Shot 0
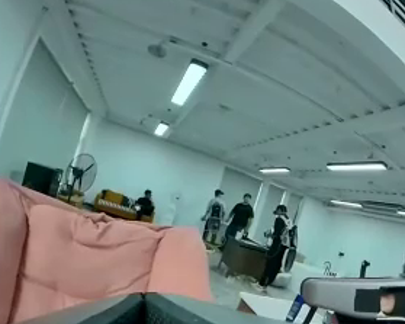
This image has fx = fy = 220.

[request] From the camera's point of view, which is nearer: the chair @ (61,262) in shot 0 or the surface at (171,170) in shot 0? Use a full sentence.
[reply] Comparing how far the chair @ (61,262) in shot 0 and the surface at (171,170) in shot 0 are from the camera, the nearer is the chair @ (61,262) in shot 0.
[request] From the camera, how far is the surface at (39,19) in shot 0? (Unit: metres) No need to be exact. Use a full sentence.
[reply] In camera coordinates, the surface at (39,19) in shot 0 has a depth of 1.8 metres.
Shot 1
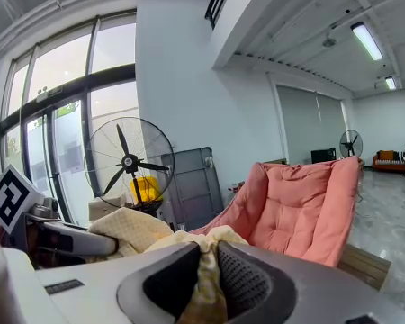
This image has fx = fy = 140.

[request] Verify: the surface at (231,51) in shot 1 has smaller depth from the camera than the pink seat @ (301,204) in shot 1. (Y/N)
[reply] N
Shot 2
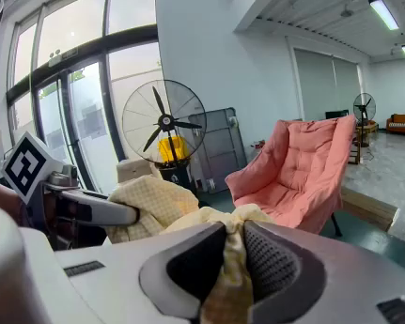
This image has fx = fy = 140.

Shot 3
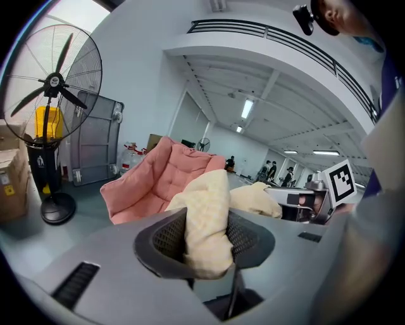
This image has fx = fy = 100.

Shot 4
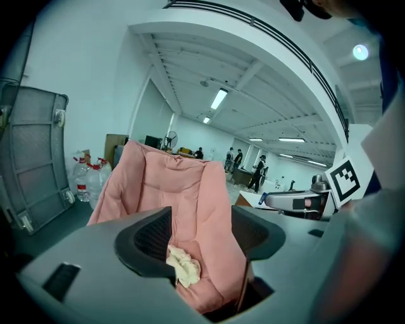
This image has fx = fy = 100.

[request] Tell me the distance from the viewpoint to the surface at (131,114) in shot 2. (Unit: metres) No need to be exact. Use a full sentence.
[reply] Along the camera's viewing axis, the surface at (131,114) in shot 2 is 1.4 metres out.
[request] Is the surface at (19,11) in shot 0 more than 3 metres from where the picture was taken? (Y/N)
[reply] N
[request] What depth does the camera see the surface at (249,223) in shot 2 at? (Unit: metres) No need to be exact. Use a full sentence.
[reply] In camera coordinates, the surface at (249,223) in shot 2 has a depth of 0.1 metres.
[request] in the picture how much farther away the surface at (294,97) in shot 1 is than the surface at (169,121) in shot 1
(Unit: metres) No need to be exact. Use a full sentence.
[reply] The distance from the camera to the surface at (294,97) in shot 1 exceeds that to the surface at (169,121) in shot 1 by 0.8 metres.
